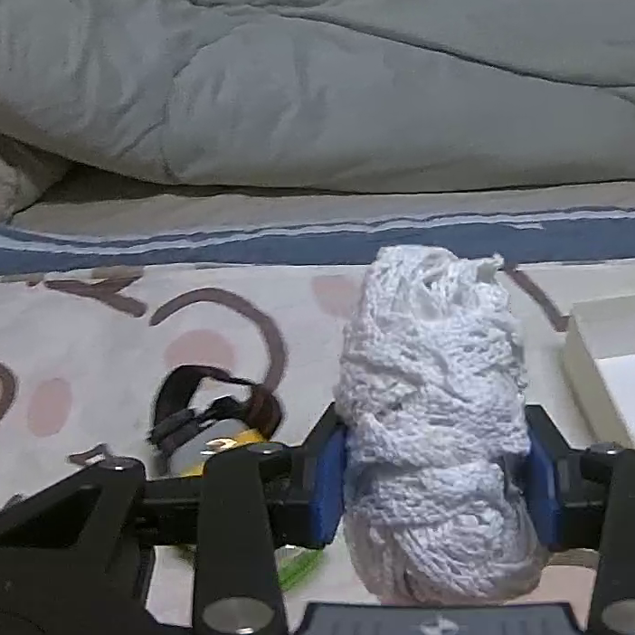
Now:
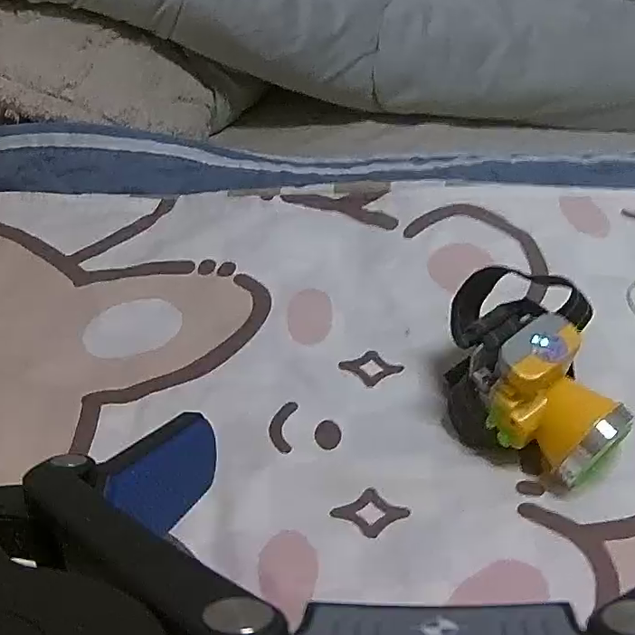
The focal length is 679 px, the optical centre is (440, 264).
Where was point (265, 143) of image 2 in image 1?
[62, 220]
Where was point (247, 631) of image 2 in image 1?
on the gripper
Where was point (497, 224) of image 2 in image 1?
[242, 309]
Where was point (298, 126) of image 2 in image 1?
[100, 200]
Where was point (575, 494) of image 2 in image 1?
hidden
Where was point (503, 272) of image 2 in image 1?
[200, 370]
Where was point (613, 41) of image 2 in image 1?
[418, 97]
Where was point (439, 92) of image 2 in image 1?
[230, 162]
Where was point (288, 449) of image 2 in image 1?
hidden
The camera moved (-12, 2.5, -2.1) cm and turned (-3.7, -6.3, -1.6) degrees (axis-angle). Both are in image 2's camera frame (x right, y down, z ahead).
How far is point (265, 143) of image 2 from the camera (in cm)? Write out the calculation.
Same point in image 1: (62, 220)
Lens distortion: too large to triangulate
Depth ≈ 61.1 cm
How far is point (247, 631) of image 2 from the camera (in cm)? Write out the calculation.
Same point in image 1: it moves with the camera, so can't triangulate
Depth ≈ 5.9 cm
